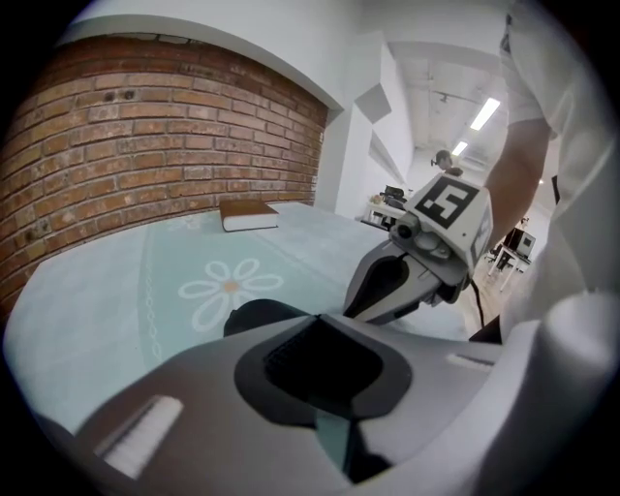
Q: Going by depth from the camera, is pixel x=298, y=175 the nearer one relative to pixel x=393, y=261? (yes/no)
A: no
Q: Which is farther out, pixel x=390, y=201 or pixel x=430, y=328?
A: pixel x=390, y=201
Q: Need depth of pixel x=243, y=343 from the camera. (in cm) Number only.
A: 6.8
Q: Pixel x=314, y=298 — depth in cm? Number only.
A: 21.0
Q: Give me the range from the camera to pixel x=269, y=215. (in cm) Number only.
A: 41.2
